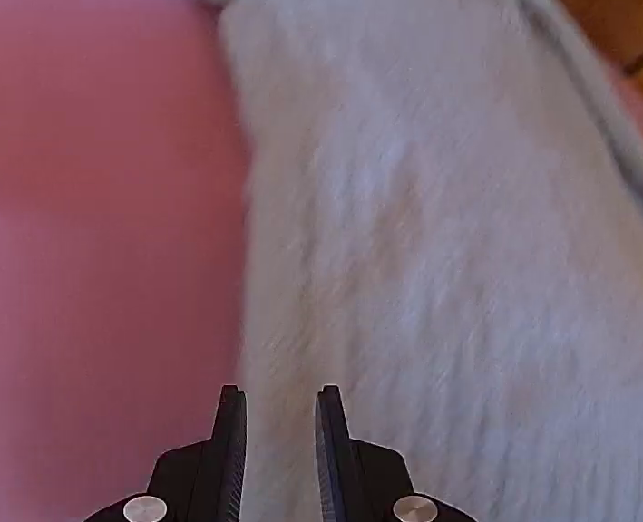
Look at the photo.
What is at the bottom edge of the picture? Two black gripper fingers.
Can you tell if the point at column 466, row 252 is more than 100 mm away from the camera? (yes/no) Yes
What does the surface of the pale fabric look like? It looks soft and fuzzy, with faint wrinkles or ridges.
Please report the distance between the lens and the spot at pixel column 449, row 436. Roughly 188 mm
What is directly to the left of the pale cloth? A smooth pink surface.
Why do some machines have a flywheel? A flywheel stores rotational energy and helps keep the machine's speed steady.
